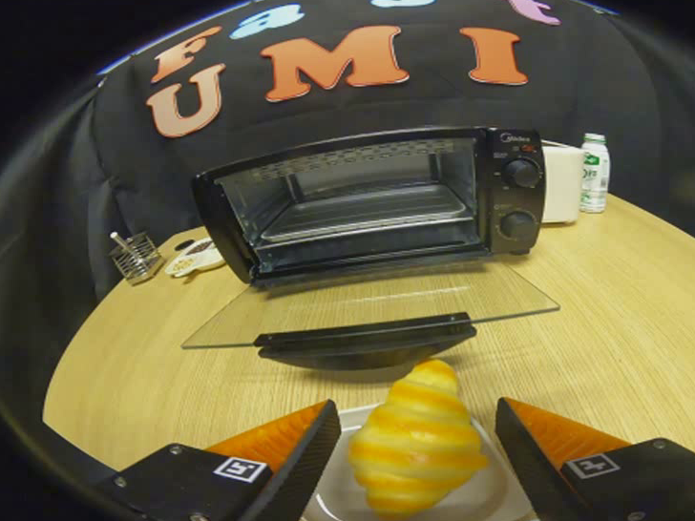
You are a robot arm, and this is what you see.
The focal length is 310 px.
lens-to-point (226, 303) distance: 397 mm.
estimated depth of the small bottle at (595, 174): 425 mm.
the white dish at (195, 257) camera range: 595 mm.
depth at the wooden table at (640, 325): 189 mm.
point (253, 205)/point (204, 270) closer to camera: Point (253, 205).
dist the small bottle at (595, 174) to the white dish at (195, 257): 799 mm.
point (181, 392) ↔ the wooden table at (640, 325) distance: 447 mm.
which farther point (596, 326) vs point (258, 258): Point (258, 258).
